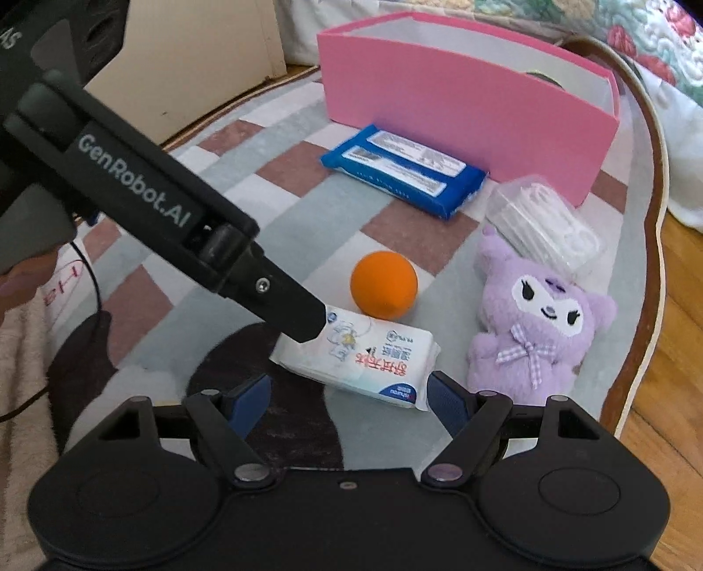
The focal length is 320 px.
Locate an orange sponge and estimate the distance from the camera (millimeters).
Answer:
[383, 284], 175 millimeters

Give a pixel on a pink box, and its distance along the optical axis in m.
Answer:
(465,106), 0.221 m

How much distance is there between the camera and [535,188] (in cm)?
21.6

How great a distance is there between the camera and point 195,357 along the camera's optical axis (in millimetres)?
199

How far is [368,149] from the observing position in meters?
0.266

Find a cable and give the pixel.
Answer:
(31, 400)

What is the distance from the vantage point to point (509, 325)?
0.159m

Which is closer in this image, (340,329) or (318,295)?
(340,329)

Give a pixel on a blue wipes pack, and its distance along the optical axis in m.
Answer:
(404,169), 0.250 m

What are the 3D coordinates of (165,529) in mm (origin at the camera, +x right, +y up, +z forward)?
(-30, -37, 37)

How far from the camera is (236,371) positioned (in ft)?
0.630

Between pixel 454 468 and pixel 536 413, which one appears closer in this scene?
pixel 454 468

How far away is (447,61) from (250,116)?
10.68 inches

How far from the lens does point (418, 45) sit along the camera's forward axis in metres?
0.198

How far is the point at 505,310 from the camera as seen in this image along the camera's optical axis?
16.2 cm

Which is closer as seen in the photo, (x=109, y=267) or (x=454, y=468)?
(x=454, y=468)

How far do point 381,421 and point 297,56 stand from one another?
583mm

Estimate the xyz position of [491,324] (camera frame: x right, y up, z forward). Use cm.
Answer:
(8.0, -1.2, 16.8)

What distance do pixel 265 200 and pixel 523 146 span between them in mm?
224

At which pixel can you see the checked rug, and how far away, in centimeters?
(246,176), 29.1 centimeters

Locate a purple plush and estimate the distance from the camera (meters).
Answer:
[533, 325], 0.152 meters

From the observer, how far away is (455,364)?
18.3 centimetres

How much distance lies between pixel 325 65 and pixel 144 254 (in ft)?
0.840
